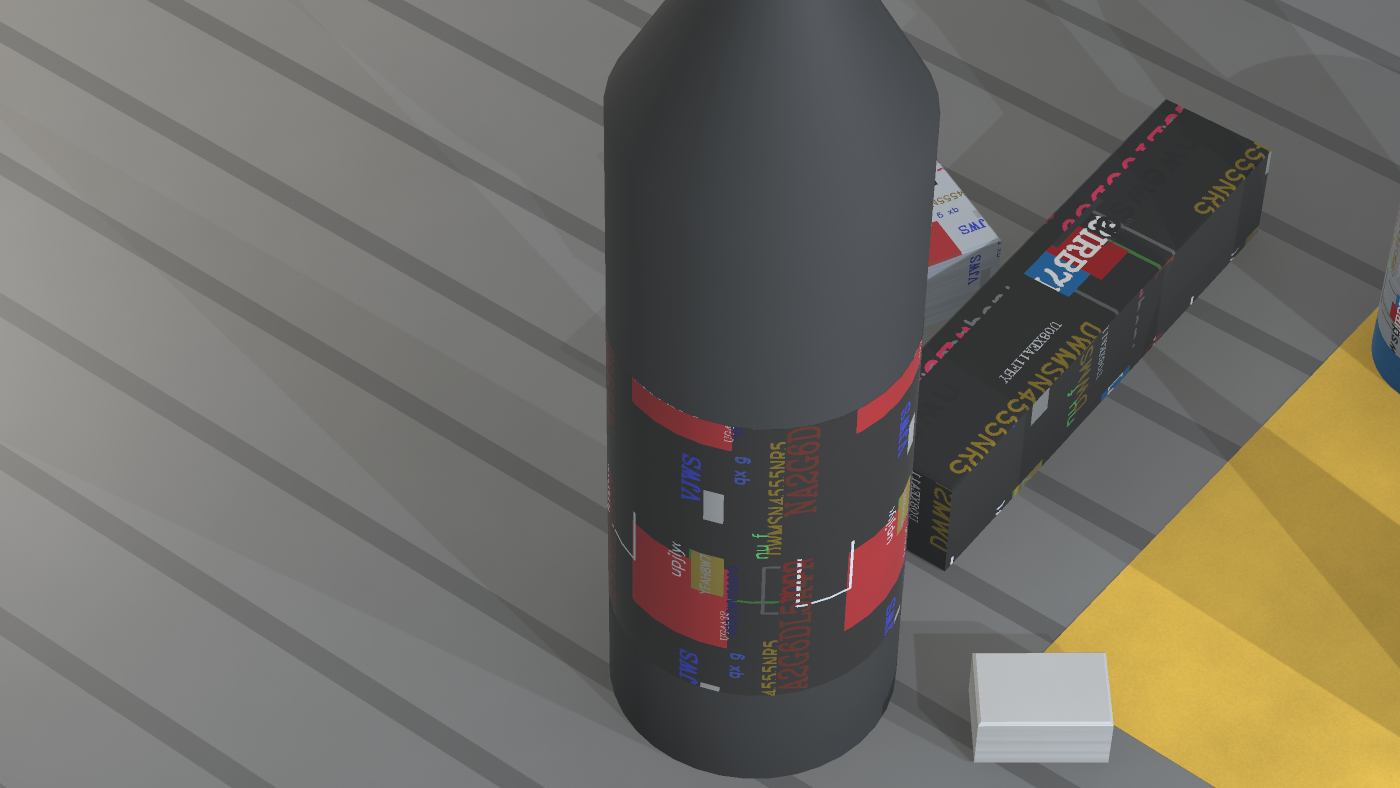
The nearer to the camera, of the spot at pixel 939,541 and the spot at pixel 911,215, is the spot at pixel 911,215.
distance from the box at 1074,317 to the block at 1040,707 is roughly 14.4 centimetres
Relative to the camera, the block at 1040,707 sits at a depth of 111.3 centimetres.
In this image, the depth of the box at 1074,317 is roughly 119.4 centimetres.
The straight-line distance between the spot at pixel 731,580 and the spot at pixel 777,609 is 1.8 centimetres.
